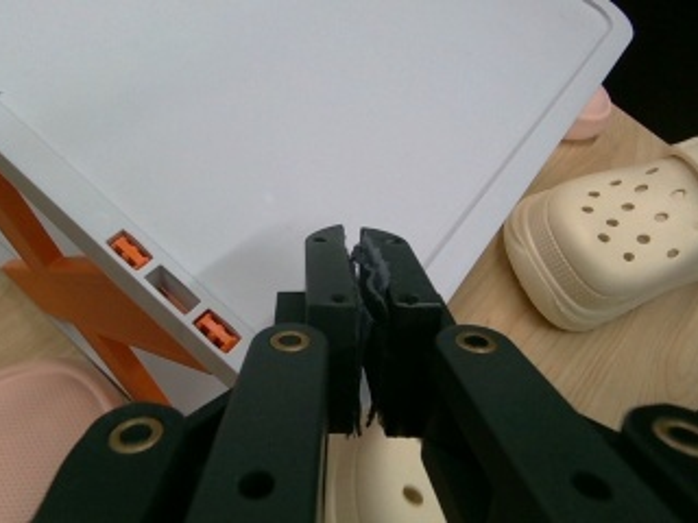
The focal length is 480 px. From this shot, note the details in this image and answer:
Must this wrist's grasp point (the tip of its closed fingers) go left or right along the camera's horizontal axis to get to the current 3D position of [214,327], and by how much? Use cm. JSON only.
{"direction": "left", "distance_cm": 2.8}

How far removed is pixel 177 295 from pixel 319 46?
0.099 meters

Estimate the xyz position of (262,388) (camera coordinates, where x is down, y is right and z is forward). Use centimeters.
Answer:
(1.7, -1.1, 6.1)

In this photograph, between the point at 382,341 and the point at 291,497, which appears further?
the point at 382,341

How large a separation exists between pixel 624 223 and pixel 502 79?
19.8cm

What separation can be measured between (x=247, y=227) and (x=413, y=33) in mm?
108

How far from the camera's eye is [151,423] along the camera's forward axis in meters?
0.057

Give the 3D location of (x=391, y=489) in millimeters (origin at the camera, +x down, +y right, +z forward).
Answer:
(123, 22, 257)

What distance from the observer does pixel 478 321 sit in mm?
333

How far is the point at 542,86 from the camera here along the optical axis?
0.182m

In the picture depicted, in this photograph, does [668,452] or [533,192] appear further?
[533,192]

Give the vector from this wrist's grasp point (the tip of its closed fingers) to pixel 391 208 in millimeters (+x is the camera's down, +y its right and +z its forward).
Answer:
(-17, 12, 21)

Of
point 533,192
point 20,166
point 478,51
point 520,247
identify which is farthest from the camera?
point 533,192

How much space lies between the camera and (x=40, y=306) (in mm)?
225

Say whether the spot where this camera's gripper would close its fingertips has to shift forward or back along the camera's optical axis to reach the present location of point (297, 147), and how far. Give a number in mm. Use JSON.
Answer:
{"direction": "forward", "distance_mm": 21}

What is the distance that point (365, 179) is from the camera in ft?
0.442

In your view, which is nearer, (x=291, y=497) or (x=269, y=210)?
(x=291, y=497)

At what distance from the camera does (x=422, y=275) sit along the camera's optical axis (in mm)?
87

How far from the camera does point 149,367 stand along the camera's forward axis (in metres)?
0.244

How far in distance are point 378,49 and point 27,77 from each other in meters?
0.109

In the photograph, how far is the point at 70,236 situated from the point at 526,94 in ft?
0.516

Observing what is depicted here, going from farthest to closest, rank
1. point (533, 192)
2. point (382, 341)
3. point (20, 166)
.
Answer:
point (533, 192) → point (20, 166) → point (382, 341)

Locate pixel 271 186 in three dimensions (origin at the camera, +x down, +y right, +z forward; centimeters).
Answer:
(-2.0, -2.1, 12.4)

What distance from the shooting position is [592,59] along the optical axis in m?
0.199

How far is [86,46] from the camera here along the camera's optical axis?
0.412 feet

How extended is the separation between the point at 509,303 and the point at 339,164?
0.826ft

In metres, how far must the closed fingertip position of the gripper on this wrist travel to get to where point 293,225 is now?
0.019
